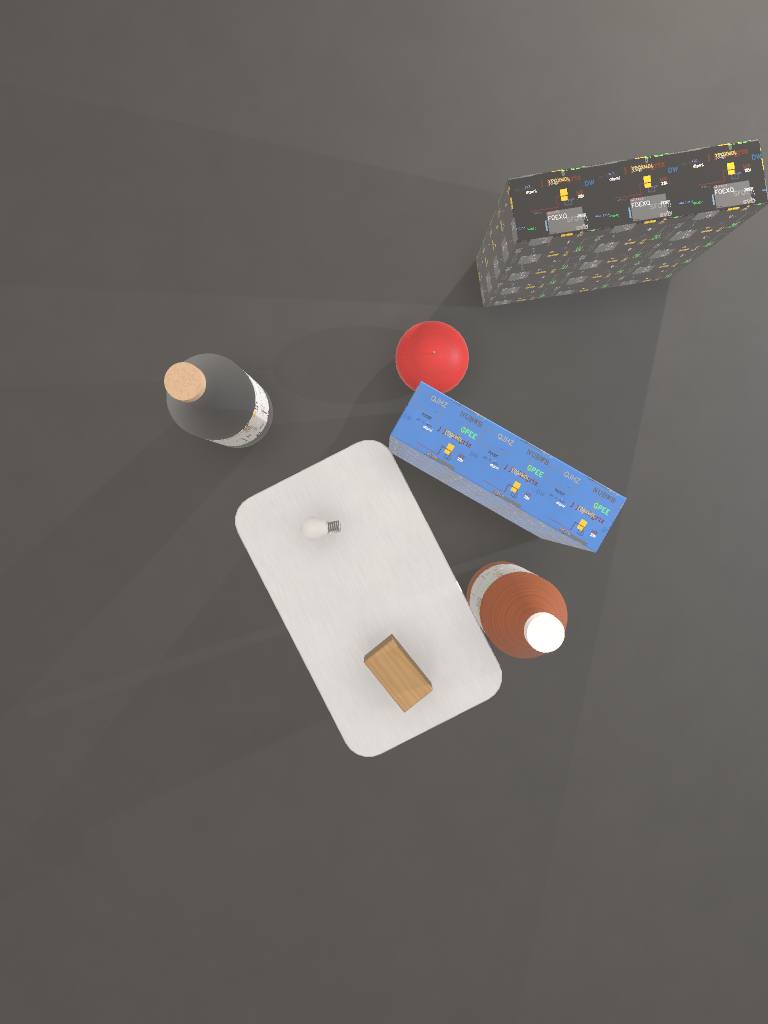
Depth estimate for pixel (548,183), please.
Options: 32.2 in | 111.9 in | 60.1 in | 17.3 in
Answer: 32.2 in
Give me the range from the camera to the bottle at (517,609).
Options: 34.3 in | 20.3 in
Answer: 34.3 in
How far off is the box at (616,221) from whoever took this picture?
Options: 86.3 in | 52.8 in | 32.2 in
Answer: 32.2 in
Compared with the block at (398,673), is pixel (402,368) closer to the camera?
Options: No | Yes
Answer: No
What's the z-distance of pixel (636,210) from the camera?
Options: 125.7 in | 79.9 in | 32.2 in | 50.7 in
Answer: 32.2 in
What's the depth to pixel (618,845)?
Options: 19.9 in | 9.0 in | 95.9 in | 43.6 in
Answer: 43.6 in
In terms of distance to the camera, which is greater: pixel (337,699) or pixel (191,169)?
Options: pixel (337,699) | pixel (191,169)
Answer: pixel (191,169)
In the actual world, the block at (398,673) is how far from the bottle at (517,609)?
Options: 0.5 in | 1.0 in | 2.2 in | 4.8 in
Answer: 4.8 in
